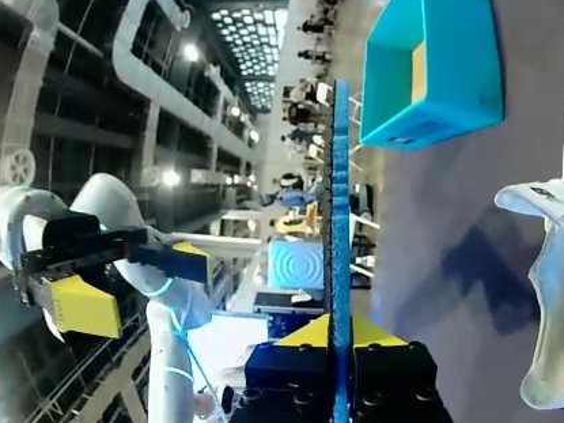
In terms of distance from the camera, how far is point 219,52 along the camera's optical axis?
6.973 metres

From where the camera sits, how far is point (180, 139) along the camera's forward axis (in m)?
6.773

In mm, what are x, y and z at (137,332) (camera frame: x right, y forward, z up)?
(-3298, 5344, -2573)

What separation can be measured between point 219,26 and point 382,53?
7.677m

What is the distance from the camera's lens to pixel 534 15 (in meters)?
0.202

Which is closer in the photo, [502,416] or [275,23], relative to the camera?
[502,416]

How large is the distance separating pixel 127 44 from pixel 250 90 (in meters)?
3.815

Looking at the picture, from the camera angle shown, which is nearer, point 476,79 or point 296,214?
point 476,79

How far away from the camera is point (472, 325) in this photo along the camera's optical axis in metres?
0.358

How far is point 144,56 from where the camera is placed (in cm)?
483.2

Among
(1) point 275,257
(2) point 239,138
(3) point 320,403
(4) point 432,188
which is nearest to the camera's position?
(3) point 320,403

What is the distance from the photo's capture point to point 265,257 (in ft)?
12.151

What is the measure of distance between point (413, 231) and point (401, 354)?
61.9cm

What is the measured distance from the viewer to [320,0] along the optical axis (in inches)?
219.08

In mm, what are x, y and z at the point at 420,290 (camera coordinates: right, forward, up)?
(303, 566, -179)

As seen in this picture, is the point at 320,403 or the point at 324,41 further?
the point at 324,41

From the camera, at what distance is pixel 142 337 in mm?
5370

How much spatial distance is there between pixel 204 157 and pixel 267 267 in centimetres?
476.7

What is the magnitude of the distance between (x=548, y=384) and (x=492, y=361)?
0.218m

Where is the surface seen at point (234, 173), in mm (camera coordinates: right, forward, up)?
(-1273, 7461, 988)

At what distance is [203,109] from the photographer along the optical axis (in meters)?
7.230

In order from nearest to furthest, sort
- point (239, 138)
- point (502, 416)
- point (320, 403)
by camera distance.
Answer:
1. point (320, 403)
2. point (502, 416)
3. point (239, 138)

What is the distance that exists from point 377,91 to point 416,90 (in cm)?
10.4
